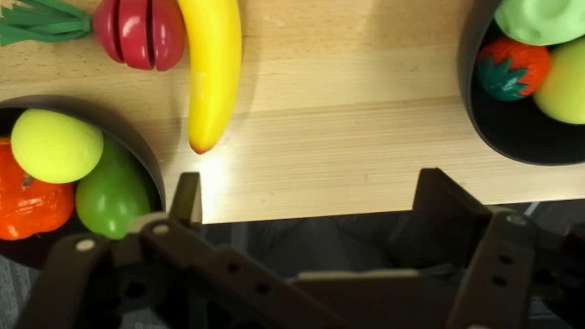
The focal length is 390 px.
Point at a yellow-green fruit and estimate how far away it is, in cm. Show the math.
Position in the image: (57, 142)
Edge pixels: (43, 181), (65, 115)
Span in the image = √((65 - 43)² + (181 - 115)²) = 70 px
Actual span ≈ 5.0 cm
Depth = focal length × actual span / span in the image = 390 × 5.0 / 70 = 27.9 cm
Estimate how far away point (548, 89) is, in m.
0.27
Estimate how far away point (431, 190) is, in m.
0.15
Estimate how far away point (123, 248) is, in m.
0.11
